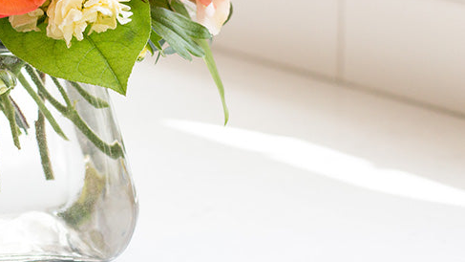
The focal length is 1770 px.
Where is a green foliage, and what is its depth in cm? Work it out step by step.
Location: (87, 52)
Edges: (12, 52), (144, 46)
Apparent size = √((144 − 12)² + (52 − 46)²) = 132 px
Real size ≈ 6.4 cm
Depth = focal length × real size ÷ apparent size = 1770 × 6.4 ÷ 132 = 85.8 cm
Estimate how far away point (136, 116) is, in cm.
123.3
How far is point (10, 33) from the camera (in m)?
0.860
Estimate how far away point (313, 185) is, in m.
1.095
